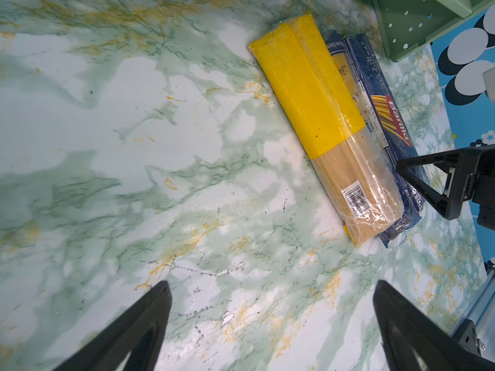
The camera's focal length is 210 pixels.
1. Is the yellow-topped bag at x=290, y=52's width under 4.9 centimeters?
No.
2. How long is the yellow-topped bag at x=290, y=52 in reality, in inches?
Roughly 10.1 inches.
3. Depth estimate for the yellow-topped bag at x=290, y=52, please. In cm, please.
Roughly 23.2 centimeters.
